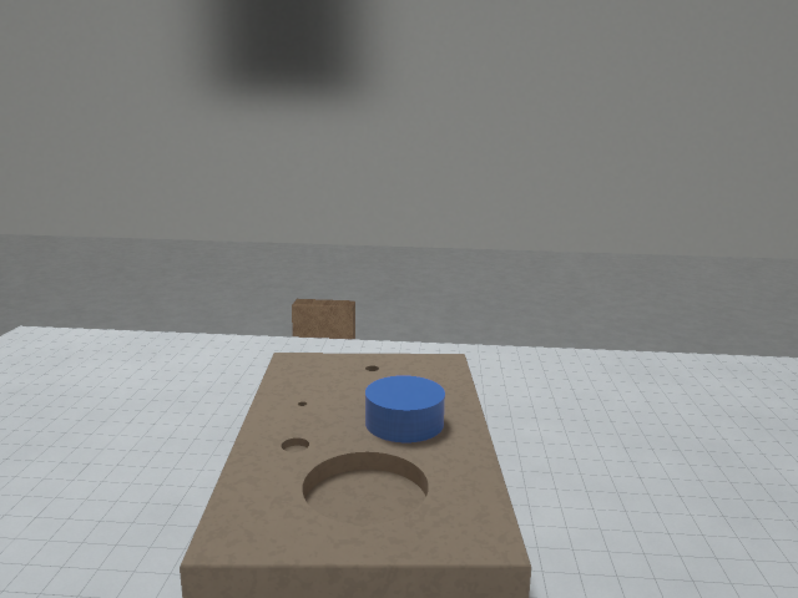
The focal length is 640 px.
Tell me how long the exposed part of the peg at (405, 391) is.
Approx. 1.6 centimetres
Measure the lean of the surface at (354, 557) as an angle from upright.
Approx. 90 deg
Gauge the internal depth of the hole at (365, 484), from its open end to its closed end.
Approx. 0.9 centimetres
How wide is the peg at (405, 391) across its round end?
Approx. 3.7 centimetres
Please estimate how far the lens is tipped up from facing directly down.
Approx. 73 deg
